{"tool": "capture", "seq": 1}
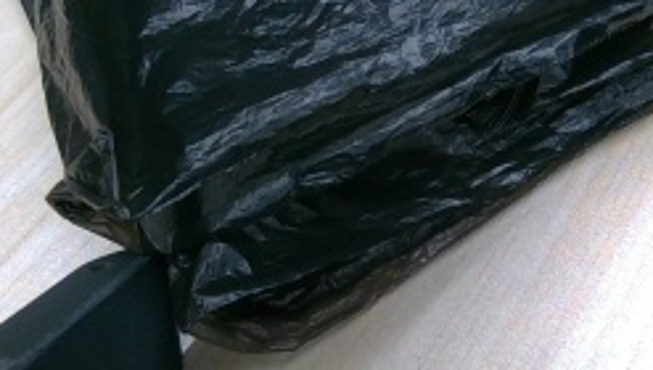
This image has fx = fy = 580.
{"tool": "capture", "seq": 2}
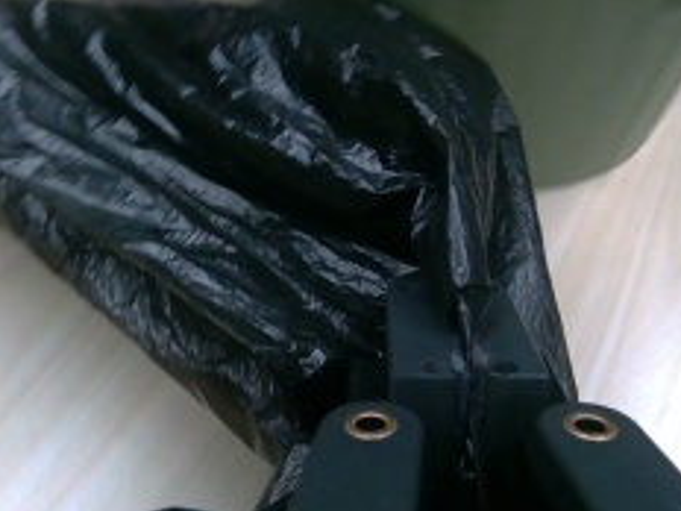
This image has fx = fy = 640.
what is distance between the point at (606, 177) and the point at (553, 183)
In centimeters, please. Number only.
2.3

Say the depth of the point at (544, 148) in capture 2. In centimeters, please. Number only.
20.8

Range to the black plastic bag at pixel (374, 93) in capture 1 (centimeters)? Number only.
7.7

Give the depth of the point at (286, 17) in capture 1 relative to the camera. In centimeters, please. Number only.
8.6

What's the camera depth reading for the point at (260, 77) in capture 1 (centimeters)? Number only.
8.0

